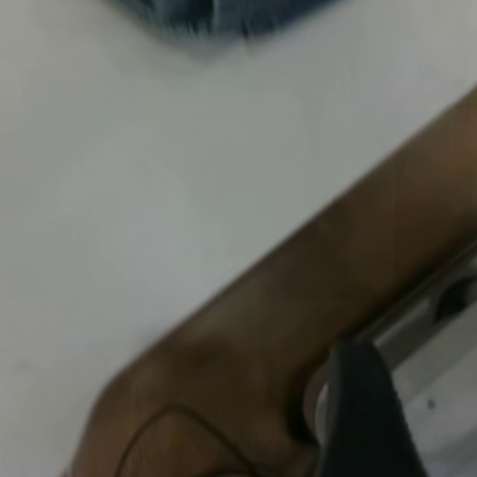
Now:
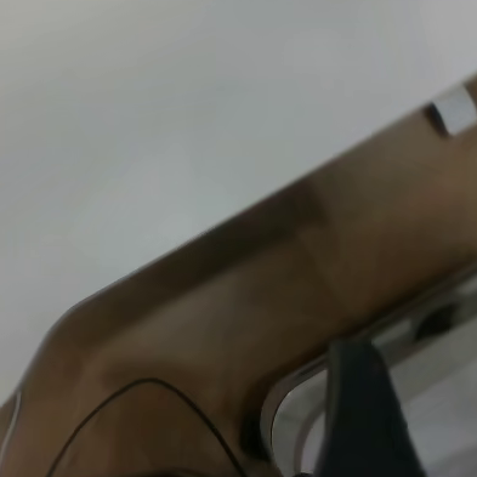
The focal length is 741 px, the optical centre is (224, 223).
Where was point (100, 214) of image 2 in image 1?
[114, 306]
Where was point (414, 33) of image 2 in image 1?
[372, 92]
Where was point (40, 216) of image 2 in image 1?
[62, 317]
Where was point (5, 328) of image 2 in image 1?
[47, 423]
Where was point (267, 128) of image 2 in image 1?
[251, 202]
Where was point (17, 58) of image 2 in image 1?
[19, 176]
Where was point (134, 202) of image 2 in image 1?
[142, 290]
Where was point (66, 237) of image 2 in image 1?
[87, 332]
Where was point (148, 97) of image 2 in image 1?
[141, 192]
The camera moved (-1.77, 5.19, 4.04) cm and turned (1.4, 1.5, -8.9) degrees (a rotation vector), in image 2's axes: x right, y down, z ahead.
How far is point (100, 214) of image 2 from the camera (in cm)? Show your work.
Same point in image 1: (114, 306)
Lens distortion: small
With the camera's turn undone = (114, 306) rotated by (-1.4, -1.5, 8.9) degrees = (81, 305)
Parallax in y = 305 − 214 = 91 px
Pixels from centre = 305 − 223 = 82 px
Depth = (focal length × move down − pixels from centre × move ahead) / parallax = (741 × 5.19 − 82 × 4.04) / 91 = (3845.79 − 331.28) / 91 = 3514.51 / 91 = 38.6 cm
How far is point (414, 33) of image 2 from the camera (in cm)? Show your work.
Same point in image 1: (372, 92)
Lens distortion: small
With the camera's turn undone = (372, 92) rotated by (-1.4, -1.5, 8.9) degrees = (368, 134)
Parallax in y = 134 − 33 = 101 px
Pixels from centre = 134 − 223 = -89 px
Depth = (focal length × move down − pixels from centre × move ahead) / parallax = (741 × 5.19 − (-89) × 4.04) / 101 = (3845.79 − (-359.56)) / 101 = 4205.35 / 101 = 41.6 cm
